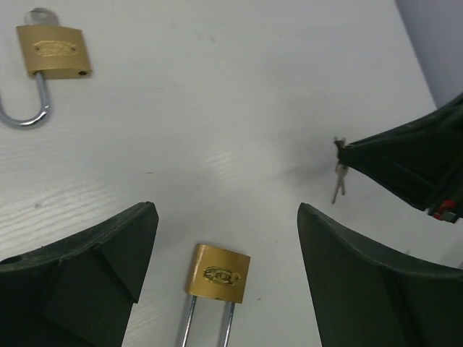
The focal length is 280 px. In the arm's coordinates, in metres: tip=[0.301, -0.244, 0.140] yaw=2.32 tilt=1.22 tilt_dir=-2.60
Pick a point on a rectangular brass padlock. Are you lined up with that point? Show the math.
Rectangular brass padlock: at (53, 48)
Spot straight below the gripper: (161, 227)
Offset right in the image ≈ -0.106 m
Offset up in the image ≈ 0.138 m
Image right, in the arm's axes = (cos(yaw), sin(yaw)) = (cos(2.32), sin(2.32)) = (-0.681, 0.732)
Image up, in the arm's axes = (-sin(yaw), cos(yaw)) = (-0.732, -0.681)
Move = offset right · image right + offset up · image up = -0.106 · (-0.681, 0.732) + 0.138 · (-0.732, -0.681) = (-0.029, -0.172) m
Goal = tip + move = (0.301, -0.244) + (-0.029, -0.172) = (0.272, -0.416) m
Length of the move = √((-0.029)² + (-0.172)²) = 0.174 m
Lined up (within 0.02 m)? 0.174 ≥ 0.02, so no
